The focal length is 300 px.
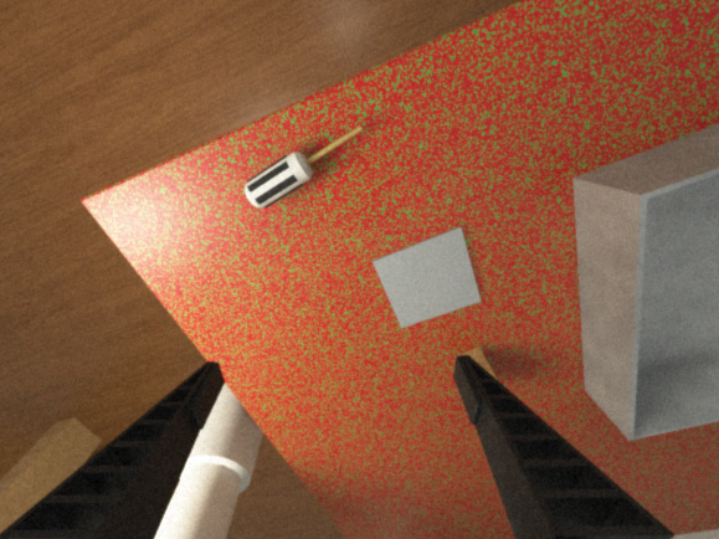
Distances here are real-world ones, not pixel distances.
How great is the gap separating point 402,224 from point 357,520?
47.7 centimetres

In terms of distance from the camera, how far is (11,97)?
31.78 inches

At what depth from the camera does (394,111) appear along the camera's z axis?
21.0cm

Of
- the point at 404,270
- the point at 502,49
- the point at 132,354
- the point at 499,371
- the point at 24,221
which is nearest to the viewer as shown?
the point at 502,49

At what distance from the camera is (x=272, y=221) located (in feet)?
0.788

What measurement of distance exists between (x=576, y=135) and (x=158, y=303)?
130.5 cm

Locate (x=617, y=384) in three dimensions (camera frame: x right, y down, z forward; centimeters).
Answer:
(22.6, 10.2, 27.0)

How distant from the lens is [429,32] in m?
0.792

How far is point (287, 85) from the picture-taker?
0.826m

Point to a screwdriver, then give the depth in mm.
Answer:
(287,174), 205 mm

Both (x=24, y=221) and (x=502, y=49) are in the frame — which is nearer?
(x=502, y=49)

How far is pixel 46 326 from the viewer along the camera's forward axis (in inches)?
44.83

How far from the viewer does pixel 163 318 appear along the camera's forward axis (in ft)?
3.746

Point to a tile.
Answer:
(429, 278)

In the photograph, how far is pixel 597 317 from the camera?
0.265m

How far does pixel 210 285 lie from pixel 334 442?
0.250 metres

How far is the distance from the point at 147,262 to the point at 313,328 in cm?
15.7

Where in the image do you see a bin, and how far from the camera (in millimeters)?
(674,285), 276 millimeters

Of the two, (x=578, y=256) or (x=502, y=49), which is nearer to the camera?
(x=502, y=49)

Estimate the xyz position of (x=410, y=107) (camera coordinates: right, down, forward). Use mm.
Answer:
(34, -110, 209)
